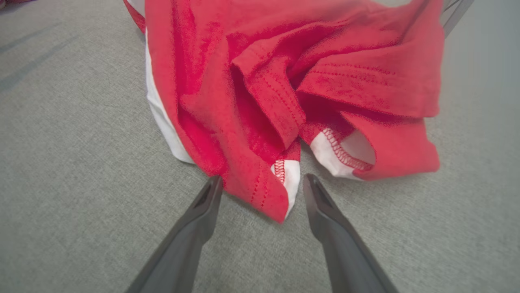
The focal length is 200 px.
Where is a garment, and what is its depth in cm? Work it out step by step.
Position in the image: (275, 72)
Edges: (152, 111), (438, 111)
Size in the image = 438 - 152 = 286 px
Actual size ≈ 15.6 cm
Distance = focal length · actual size / size in the image = 200 · 15.6 / 286 = 10.9 cm
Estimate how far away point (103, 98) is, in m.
0.159
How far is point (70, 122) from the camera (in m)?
0.148
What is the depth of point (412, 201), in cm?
11.9
